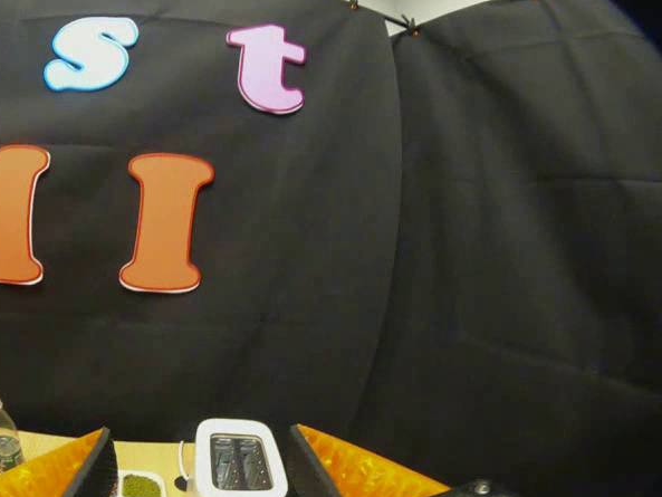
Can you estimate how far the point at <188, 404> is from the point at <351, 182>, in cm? Best guess: 68 centimetres.
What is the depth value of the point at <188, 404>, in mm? Depth: 697 millimetres.
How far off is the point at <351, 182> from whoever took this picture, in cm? Roughly 86 centimetres.
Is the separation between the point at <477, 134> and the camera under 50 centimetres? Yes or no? no
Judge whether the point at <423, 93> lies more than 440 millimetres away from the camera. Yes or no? yes
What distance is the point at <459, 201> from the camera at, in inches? It's roughly 33 inches from the lens.
